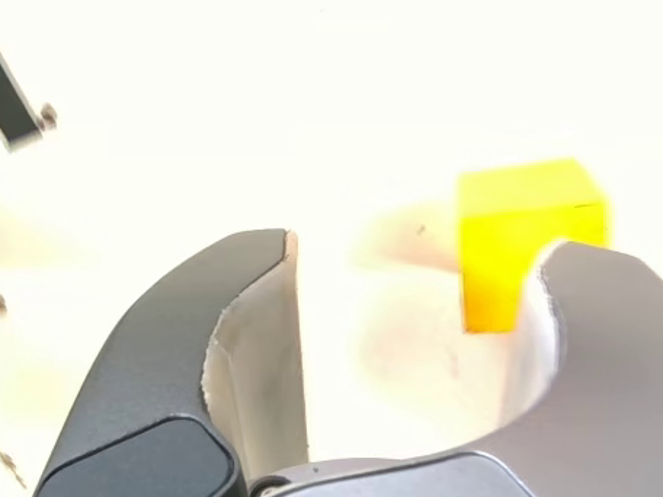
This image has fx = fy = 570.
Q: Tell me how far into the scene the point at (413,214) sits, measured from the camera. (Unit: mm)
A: around 210 millimeters
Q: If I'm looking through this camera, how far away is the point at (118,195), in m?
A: around 0.227 meters
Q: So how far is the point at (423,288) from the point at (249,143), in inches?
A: around 3.4 inches
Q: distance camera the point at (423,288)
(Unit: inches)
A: around 8.7 inches
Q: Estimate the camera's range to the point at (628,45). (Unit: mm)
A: around 177 millimeters
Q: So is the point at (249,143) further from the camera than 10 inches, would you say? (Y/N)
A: N
